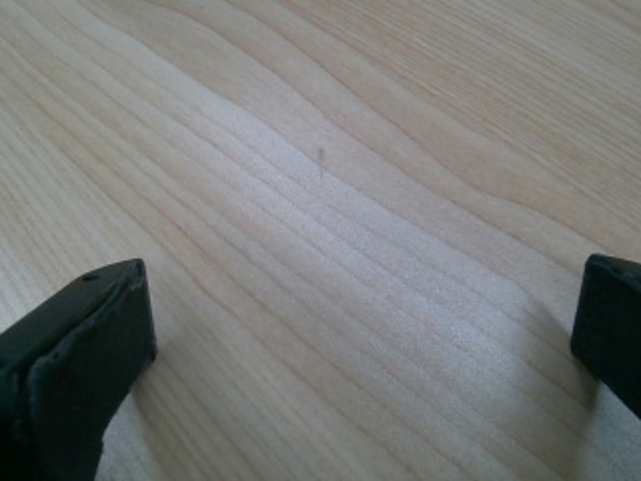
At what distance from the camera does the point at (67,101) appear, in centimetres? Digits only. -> 13.0
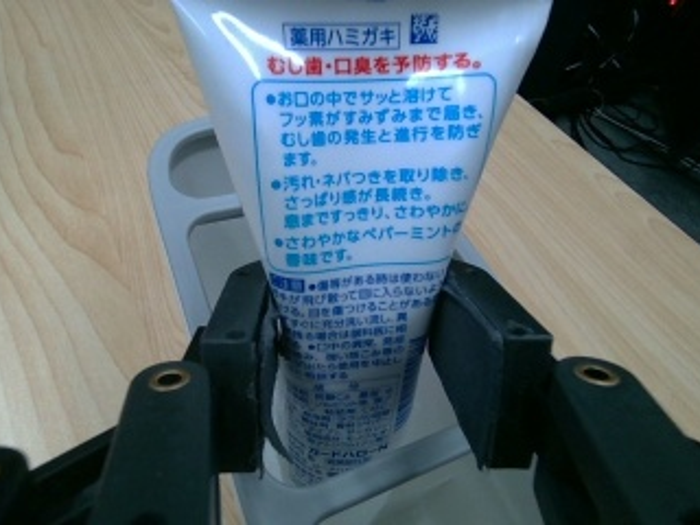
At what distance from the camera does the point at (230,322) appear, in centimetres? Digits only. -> 7.4
